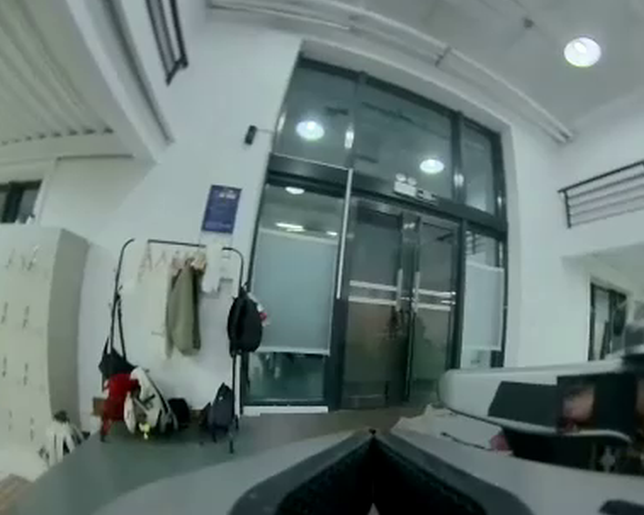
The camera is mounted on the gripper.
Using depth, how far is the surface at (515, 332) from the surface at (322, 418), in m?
Just about 3.46 m.
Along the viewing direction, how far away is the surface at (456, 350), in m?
About 2.76 m from the camera.
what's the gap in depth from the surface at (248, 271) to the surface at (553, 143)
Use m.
It's 1.06 m farther away.
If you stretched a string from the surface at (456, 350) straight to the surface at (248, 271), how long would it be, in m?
Just about 2.60 m.
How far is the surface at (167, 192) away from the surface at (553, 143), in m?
Best guess: 6.03 m.
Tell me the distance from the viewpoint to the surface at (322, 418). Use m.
0.64 m from the camera.
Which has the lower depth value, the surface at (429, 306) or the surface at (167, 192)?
The surface at (167, 192) is nearer the lens.
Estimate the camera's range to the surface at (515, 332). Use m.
I'd estimate 2.80 m.
